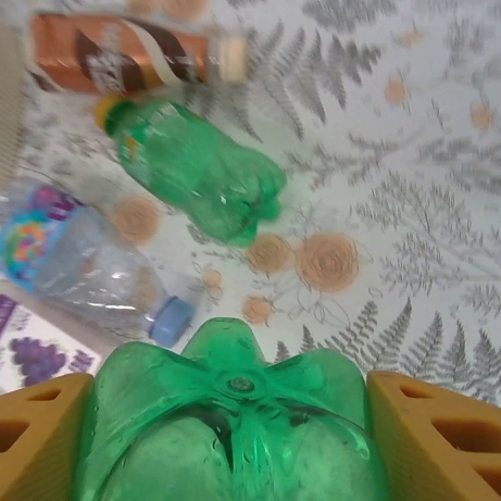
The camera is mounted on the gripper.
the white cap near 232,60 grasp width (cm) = 2.1
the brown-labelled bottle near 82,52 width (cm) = 4.9
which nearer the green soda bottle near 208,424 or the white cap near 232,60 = green soda bottle
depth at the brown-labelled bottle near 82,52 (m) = 0.302
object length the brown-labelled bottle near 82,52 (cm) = 15.8
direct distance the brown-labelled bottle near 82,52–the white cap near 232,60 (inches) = 4.2
